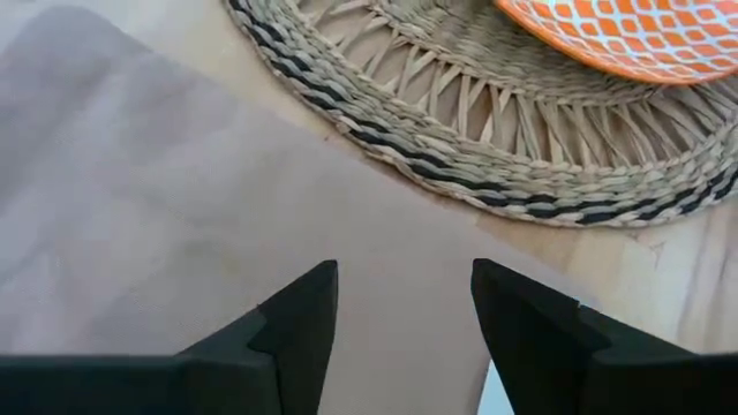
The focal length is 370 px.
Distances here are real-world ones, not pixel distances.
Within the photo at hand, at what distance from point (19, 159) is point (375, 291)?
0.438 feet

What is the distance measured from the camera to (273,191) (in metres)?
0.144

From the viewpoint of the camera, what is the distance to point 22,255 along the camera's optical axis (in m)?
0.119

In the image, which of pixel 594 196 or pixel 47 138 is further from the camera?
pixel 594 196

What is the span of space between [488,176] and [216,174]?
11.4cm

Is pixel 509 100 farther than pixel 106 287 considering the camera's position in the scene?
Yes

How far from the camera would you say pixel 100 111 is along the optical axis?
5.53 inches

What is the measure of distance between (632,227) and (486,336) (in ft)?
0.421

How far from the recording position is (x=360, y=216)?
0.148 meters

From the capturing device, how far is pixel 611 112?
193 mm

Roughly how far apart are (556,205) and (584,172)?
0.023m

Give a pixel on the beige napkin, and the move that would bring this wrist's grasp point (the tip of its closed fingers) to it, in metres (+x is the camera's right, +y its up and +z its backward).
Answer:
(173, 231), offset (-0.080, 0.012, -0.022)

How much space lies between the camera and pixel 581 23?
0.192m

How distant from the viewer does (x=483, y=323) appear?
0.098 metres

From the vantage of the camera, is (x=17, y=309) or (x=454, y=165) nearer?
(x=17, y=309)

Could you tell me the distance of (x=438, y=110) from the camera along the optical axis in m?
0.173

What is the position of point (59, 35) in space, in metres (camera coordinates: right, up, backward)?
(-0.127, 0.072, -0.150)

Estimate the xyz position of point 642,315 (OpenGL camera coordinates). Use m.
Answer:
(0.121, -0.047, -0.165)
